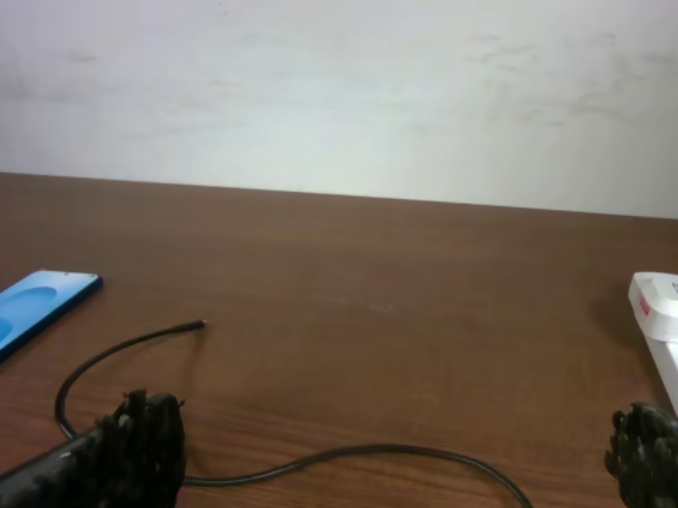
Operator: Does aligning the hand with the phone near (6, 322) involve moving right? Write 1 for yes and 0 for no.
Robot: 0
Operator: How far must I push the gripper forward so the fingertips line up with the phone near (6, 322) (centimeters)? Roughly is fine. Answer in a sentence.
Robot: In the pointing direction, the distance still to close between the jaws and the phone near (6, 322) is 25 cm.
